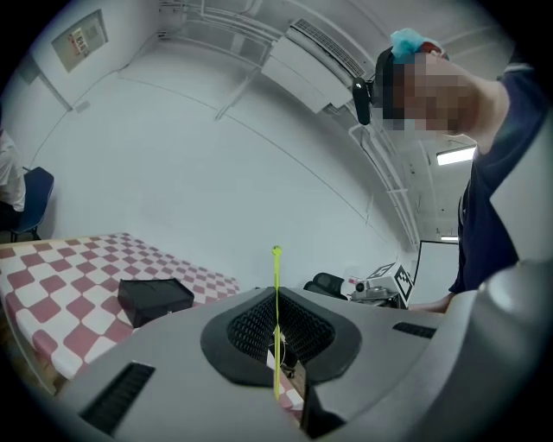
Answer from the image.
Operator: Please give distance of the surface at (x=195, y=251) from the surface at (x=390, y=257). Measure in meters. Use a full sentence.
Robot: The distance of the surface at (x=195, y=251) from the surface at (x=390, y=257) is about 3.974 meters.
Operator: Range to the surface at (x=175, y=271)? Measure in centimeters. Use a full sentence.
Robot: The camera sees the surface at (x=175, y=271) at a depth of 66.3 centimeters.
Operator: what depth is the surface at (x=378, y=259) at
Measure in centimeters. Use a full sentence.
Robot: The depth of the surface at (x=378, y=259) is 225.7 centimeters.
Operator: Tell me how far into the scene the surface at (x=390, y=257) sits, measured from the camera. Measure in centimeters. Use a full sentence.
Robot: The distance between the lens and the surface at (x=390, y=257) is 262.4 centimeters.
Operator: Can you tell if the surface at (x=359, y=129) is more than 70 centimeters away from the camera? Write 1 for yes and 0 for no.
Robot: 1
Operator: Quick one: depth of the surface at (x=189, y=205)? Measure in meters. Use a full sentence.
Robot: The camera is separated from the surface at (x=189, y=205) by 0.928 meters.
